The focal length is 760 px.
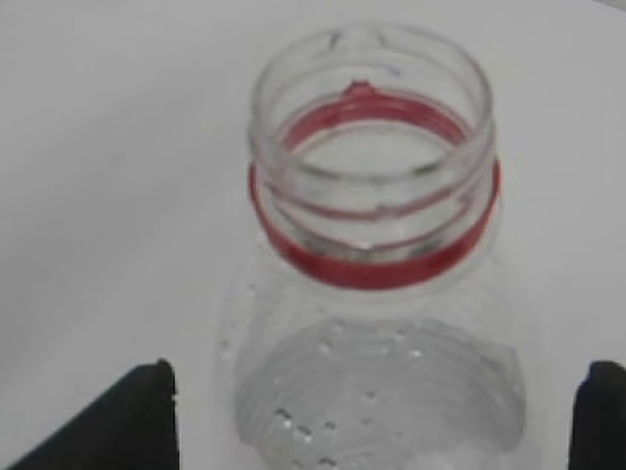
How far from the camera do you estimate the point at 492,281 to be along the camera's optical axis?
342 millimetres

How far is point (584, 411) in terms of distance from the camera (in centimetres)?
11.0

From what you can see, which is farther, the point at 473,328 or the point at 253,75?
the point at 253,75

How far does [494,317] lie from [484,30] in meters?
0.211

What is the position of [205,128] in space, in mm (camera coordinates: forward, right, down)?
(422, -58, -58)

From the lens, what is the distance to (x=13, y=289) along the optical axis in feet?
1.185

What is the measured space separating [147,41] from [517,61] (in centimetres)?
22.3

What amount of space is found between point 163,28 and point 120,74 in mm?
47

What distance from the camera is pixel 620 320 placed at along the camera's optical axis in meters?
0.324

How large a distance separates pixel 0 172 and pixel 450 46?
0.258m

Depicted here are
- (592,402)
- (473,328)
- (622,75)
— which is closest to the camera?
(592,402)

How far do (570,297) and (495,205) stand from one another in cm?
6.1

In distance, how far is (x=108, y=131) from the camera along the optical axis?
425 mm

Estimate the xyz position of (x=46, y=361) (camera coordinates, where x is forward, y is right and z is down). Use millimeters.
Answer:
(335, -111, 53)

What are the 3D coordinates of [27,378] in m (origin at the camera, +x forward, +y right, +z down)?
(0.330, -0.117, 0.059)

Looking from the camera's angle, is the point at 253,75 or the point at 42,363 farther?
the point at 253,75

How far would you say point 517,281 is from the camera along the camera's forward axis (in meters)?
0.341

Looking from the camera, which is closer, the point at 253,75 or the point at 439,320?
the point at 439,320

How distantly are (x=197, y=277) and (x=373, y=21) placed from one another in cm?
21.3

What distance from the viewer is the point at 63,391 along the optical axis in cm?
32.5

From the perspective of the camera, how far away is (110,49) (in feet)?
1.551

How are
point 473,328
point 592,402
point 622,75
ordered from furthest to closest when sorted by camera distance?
1. point 622,75
2. point 473,328
3. point 592,402

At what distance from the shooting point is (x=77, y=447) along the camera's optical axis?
0.094 meters
